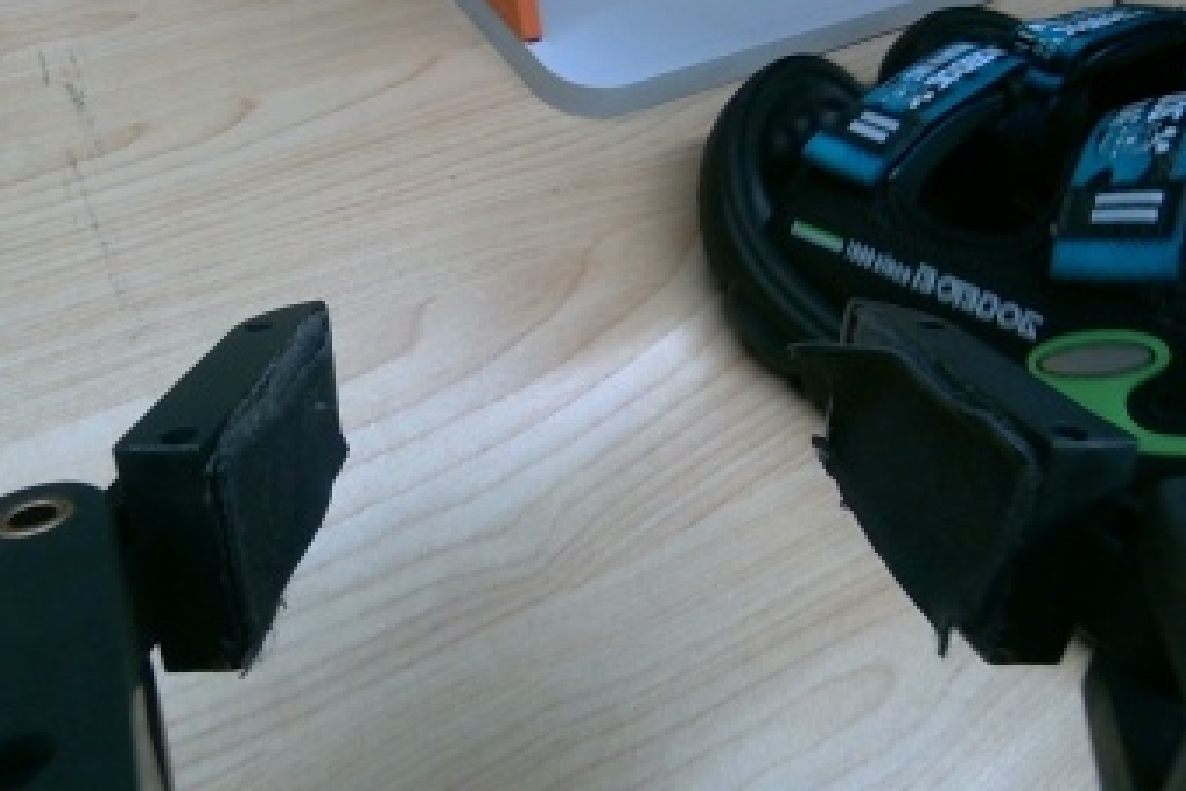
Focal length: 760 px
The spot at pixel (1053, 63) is 7cm above the table.
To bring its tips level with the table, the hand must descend 8cm.
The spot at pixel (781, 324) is 2cm above the table.
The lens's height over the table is 16cm.
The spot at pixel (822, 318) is 2cm above the table.
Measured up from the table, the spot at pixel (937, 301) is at 4cm.
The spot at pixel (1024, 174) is 5cm above the table.
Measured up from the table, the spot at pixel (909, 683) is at 0cm.
